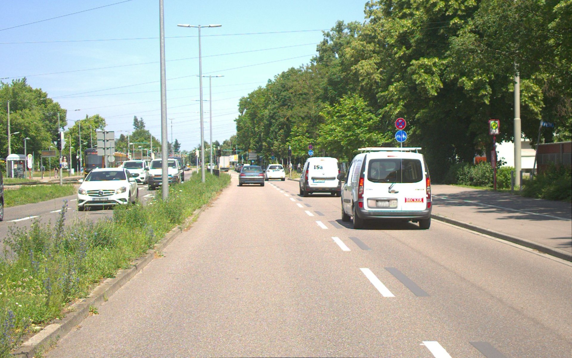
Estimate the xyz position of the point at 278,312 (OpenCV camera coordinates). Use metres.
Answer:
(-0.06, 1.40, 10.51)

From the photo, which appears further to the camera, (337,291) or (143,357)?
(337,291)

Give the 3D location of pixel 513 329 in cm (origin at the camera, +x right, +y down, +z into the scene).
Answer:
(212, 141, 944)

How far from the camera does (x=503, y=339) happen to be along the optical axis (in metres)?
8.95

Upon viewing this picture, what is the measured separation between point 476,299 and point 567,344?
2.71 m

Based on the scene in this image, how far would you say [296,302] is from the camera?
36.4 ft

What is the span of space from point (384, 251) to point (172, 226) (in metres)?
5.20

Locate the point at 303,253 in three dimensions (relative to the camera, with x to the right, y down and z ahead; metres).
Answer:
(0.32, 1.29, 16.97)

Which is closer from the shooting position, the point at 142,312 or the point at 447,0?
the point at 142,312

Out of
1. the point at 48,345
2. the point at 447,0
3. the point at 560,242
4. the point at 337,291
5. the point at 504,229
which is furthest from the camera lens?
the point at 447,0

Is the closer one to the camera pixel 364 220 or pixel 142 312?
pixel 142 312

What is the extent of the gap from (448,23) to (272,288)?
45823 mm

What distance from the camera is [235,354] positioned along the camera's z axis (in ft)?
26.8

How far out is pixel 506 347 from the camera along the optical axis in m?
8.52

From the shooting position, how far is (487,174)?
55225 millimetres

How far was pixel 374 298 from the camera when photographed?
1143cm

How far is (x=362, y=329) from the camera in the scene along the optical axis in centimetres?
936

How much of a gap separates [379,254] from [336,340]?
7956 millimetres

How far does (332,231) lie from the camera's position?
2213 centimetres

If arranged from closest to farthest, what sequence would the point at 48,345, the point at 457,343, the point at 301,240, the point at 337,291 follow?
the point at 48,345 → the point at 457,343 → the point at 337,291 → the point at 301,240

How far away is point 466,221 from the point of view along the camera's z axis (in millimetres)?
24561

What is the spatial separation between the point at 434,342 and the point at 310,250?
8.74 m

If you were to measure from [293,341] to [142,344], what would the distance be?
4.20ft
